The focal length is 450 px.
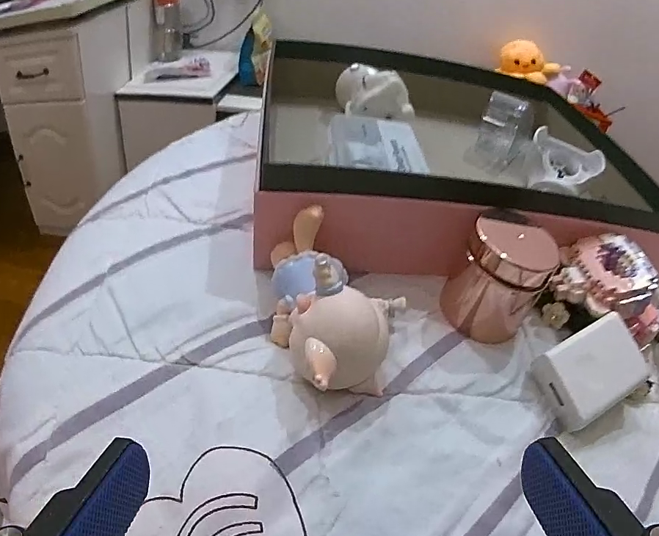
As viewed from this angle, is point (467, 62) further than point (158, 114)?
Yes

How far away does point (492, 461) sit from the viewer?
0.161m

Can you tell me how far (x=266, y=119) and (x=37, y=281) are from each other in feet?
3.957

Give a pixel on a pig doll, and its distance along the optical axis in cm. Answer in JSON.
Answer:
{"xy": [335, 335], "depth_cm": 16.5}

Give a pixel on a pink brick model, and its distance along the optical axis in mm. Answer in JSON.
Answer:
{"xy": [610, 273], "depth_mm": 206}

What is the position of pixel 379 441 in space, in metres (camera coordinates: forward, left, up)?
(0.164, -0.019, -0.066)

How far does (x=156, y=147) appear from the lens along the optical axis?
1210 mm

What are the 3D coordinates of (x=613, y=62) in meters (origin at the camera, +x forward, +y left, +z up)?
(1.189, -0.942, 0.714)

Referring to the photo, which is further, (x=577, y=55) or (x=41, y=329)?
(x=577, y=55)

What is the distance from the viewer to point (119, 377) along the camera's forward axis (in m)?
0.167

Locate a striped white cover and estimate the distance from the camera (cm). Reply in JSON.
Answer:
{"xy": [269, 453], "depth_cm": 15.3}

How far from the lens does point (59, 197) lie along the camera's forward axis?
1166 mm

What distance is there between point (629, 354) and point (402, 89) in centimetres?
25.0

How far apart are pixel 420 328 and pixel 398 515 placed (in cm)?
9.3

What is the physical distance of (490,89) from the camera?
0.404 metres

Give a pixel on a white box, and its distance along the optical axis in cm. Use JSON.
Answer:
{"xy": [592, 372], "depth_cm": 17.6}

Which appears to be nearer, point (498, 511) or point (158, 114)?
point (498, 511)

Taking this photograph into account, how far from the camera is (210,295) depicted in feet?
0.680

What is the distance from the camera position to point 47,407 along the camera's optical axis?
15.1 centimetres

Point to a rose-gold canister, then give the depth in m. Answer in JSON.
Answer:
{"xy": [500, 288], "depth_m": 0.193}

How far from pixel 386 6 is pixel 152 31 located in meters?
0.718

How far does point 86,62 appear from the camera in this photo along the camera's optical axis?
91.9 centimetres
